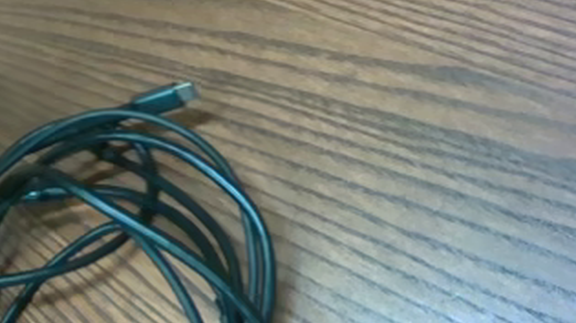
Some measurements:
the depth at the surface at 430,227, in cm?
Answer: The depth is 22.4cm.
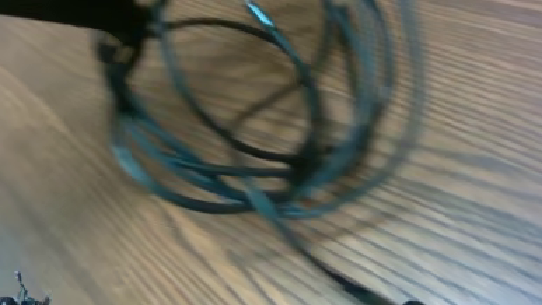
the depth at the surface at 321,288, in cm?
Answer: The depth is 24.1cm.
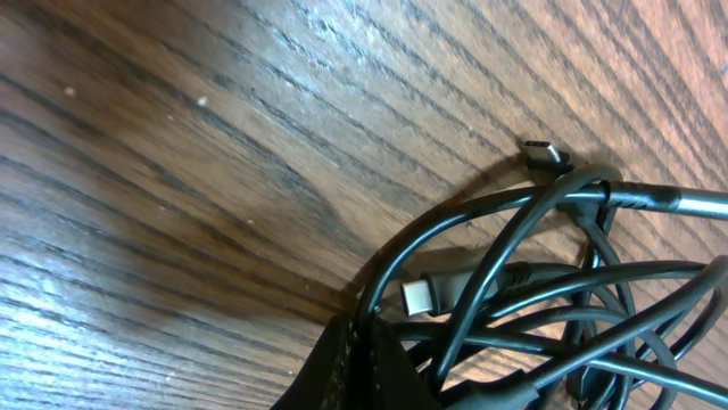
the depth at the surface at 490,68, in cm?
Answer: The depth is 8.8cm.
